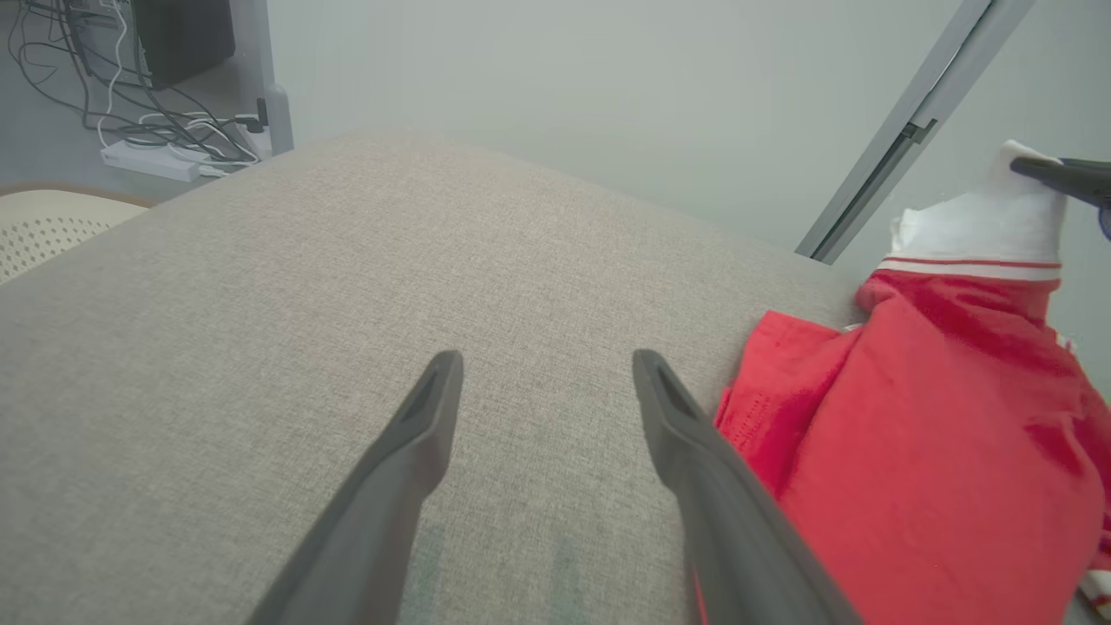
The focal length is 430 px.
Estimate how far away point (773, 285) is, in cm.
32.8
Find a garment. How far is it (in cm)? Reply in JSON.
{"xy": [916, 426], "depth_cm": 19.1}
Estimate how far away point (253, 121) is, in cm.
106.0
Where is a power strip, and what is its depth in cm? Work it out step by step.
Pixel: (156, 161)
Endpoints: (101, 150), (199, 168)
Apparent size = √((199 − 101)² + (168 − 150)²) = 100 px
Physical size ≈ 20.9 cm
Depth = focal length × physical size ÷ apparent size = 430 × 20.9 ÷ 100 = 89.9 cm
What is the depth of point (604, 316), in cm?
24.5
